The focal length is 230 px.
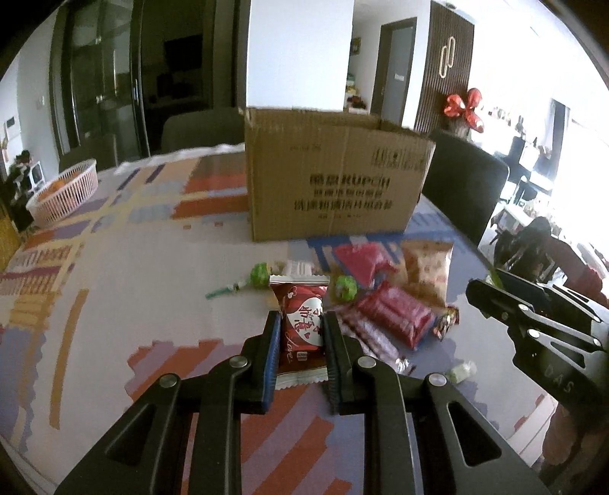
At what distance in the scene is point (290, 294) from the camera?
124 millimetres

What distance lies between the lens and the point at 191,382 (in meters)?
0.065

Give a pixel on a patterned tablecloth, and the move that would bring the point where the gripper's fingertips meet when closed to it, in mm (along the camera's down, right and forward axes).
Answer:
[133,267], offset (-24, -223, 122)

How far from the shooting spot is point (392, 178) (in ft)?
0.862

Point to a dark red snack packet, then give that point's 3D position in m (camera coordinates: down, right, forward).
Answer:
(302, 328), at (0.034, 0.001, 0.110)

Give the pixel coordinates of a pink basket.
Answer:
(62, 194)

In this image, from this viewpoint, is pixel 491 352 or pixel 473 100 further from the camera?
pixel 473 100

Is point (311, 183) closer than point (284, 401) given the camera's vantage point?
No

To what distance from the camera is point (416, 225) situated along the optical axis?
14.26 inches

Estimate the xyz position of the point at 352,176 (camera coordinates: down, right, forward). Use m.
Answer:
(-0.094, 0.058, 0.254)

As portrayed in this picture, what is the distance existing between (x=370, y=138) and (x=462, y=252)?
243 mm

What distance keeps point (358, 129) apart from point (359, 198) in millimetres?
90

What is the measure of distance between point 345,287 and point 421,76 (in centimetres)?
269.8

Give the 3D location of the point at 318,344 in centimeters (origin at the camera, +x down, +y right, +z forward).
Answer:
(4.0, 0.8, 10.5)

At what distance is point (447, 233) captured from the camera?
35.5 cm

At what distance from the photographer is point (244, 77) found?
101.2 centimetres

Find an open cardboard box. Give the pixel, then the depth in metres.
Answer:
[330, 179], 0.252 metres

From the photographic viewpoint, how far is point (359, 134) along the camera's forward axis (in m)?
0.217

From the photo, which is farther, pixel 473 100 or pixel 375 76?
pixel 375 76

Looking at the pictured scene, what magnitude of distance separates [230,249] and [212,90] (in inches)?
59.93

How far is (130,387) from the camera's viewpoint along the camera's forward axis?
14.7cm
